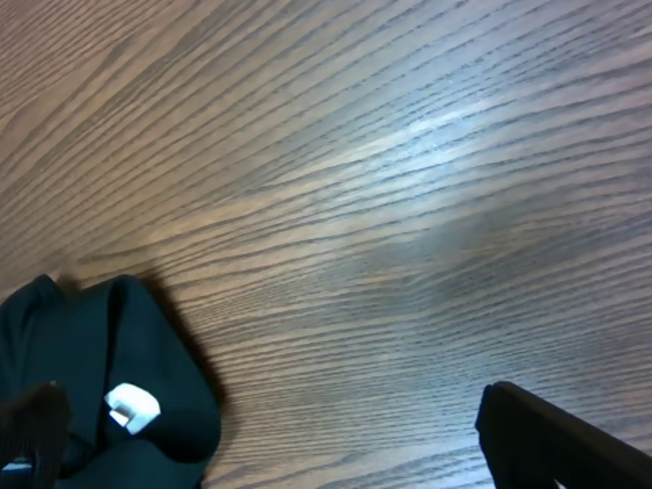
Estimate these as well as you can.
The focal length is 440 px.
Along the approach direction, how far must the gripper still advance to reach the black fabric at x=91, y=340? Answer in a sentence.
The black fabric at x=91, y=340 lies ahead of the gripper tips, along the gripper axis, by 14.7 cm.
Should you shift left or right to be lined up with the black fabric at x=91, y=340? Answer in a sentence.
With the gripper as reference, the black fabric at x=91, y=340 sits to the left.
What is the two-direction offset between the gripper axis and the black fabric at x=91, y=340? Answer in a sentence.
To center the black fabric at x=91, y=340 on the tool axis, the gripper moves 11.2 cm left and 9.5 cm down.
